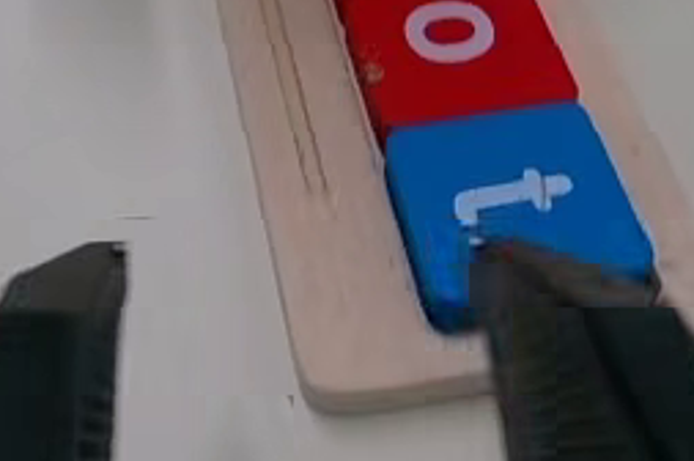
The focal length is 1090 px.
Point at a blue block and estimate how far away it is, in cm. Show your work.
Location: (525, 174)
Edges: (403, 237), (616, 175)
Span in the image = √((616 − 403)² + (237 − 175)²) = 222 px
Physical span ≈ 3.0 cm
Depth = focal length × physical span / span in the image = 1090 × 3.0 / 222 = 14.7 cm
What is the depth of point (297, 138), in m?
0.167
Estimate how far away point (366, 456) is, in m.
0.141
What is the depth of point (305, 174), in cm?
16.2
